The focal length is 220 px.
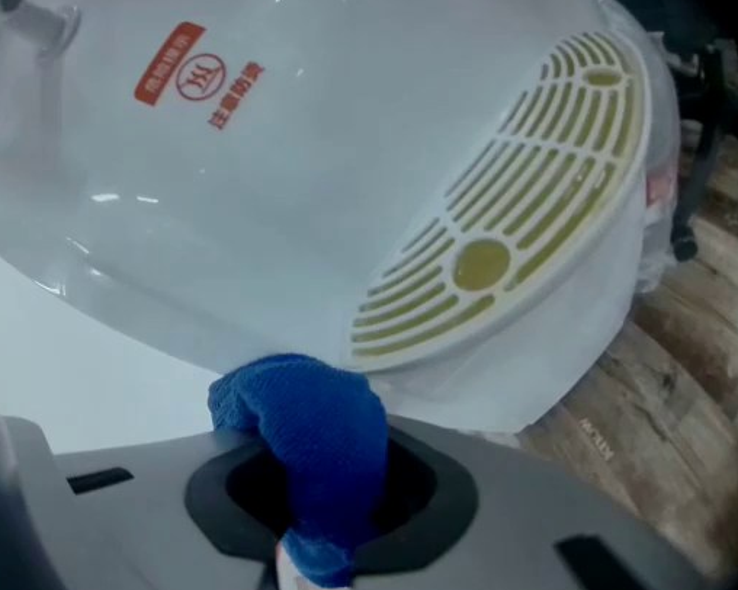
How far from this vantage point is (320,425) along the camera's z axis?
0.062 metres

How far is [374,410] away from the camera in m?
0.074

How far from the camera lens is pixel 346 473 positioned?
5.8 cm

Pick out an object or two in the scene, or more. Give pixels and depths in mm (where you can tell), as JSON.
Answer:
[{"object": "red logo", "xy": [196, 76]}, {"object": "white water dispenser", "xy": [304, 154]}, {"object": "yellow-green slotted drip tray", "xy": [507, 227]}, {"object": "blue cloth", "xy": [311, 454], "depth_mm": 58}]

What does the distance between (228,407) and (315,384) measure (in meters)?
0.047

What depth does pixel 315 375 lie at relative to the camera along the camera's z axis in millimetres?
70

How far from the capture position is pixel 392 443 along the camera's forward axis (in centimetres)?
7.2

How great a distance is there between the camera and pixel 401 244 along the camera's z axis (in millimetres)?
102

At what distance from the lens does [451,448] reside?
0.069 metres

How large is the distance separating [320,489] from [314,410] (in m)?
0.027

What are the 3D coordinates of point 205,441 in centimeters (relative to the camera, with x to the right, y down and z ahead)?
(-5.7, 5.3, 5.6)

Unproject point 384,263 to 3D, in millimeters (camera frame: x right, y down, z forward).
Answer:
(7, -15, 104)

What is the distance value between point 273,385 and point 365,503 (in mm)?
51

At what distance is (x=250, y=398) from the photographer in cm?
6.6
